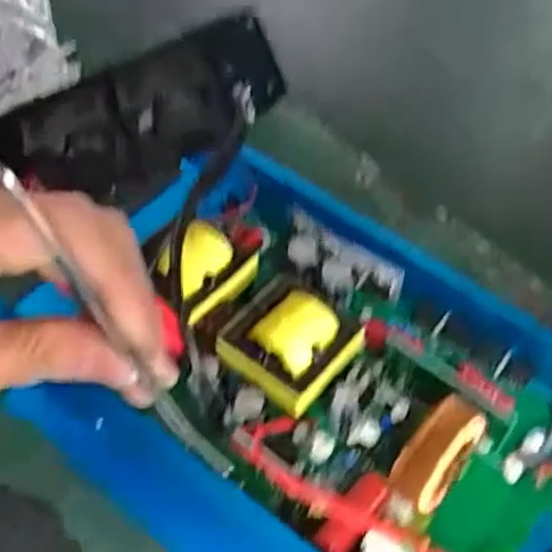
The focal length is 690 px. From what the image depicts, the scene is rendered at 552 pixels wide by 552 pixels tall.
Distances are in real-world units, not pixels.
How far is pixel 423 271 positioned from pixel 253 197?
0.302 ft

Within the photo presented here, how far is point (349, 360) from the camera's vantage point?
11.17 inches

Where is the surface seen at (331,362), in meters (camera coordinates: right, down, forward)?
(0.023, 0.036, 0.276)

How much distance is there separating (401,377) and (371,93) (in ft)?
4.346

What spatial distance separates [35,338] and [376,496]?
125 mm

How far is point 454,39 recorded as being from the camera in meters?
1.403

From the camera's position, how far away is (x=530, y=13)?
1.256m

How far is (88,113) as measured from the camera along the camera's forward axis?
28.9 cm

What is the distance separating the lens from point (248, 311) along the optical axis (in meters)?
0.291

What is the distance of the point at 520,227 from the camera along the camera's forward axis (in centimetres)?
118.3

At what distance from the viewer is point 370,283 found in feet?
1.047

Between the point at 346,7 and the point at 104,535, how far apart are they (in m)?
1.202

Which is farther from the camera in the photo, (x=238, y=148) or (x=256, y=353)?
(x=238, y=148)

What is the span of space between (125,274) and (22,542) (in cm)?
13.6

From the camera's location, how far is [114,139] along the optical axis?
298mm

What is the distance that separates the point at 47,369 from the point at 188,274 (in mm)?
89

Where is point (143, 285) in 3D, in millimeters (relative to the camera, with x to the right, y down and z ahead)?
(-42, 4, 225)

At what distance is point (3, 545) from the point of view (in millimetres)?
278

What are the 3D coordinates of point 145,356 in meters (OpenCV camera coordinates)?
(-0.042, 0.027, 0.224)
